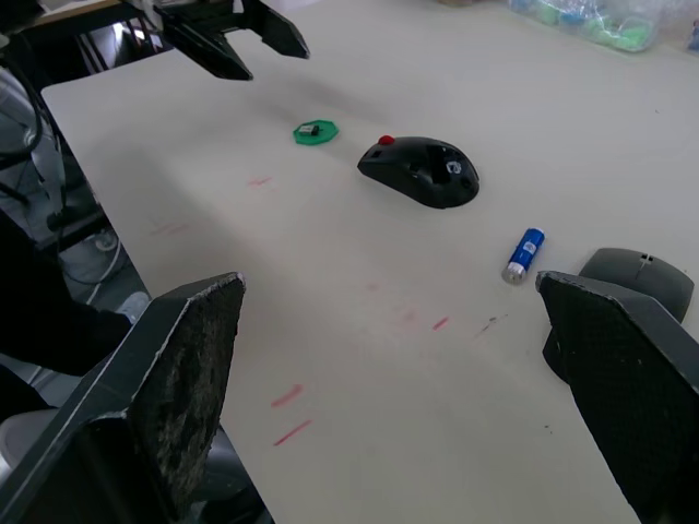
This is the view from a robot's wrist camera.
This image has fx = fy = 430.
Can you tell how far the computer mouse at (639, 278) is from the camera?
A) 2.6 centimetres
B) 11.4 centimetres
C) 23.8 centimetres
D) 5.5 centimetres
C) 23.8 centimetres
Depth estimate for point (289, 130), please.
A) 28.5 centimetres
B) 76.2 centimetres
C) 46.6 centimetres
D) 124.6 centimetres
C) 46.6 centimetres
Guess how far the green disc at (315, 131) is from the lens.
A) 7.5 centimetres
B) 13.5 centimetres
C) 44.0 centimetres
D) 24.4 centimetres
C) 44.0 centimetres
I'm trying to figure out if point (305, 159) or point (379, 366) is closer to the camera. Which?
A) point (305, 159)
B) point (379, 366)
B) point (379, 366)
Give an estimate of the distance between point (400, 323) and the computer mouse at (639, 278).
A) 24.4 centimetres
B) 13.9 centimetres
C) 7.9 centimetres
D) 42.9 centimetres
B) 13.9 centimetres
